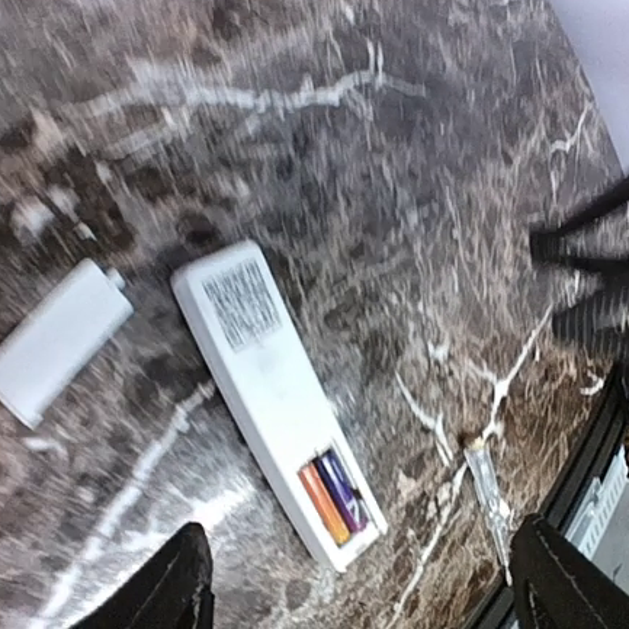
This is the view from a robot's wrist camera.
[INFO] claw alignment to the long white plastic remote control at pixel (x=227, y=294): 5.1 cm left, 0.8 cm up
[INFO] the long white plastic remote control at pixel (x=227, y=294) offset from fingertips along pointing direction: 10.5 cm
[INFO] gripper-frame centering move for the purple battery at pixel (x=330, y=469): 1.2 cm left, 7.0 cm down
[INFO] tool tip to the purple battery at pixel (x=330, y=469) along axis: 9.2 cm
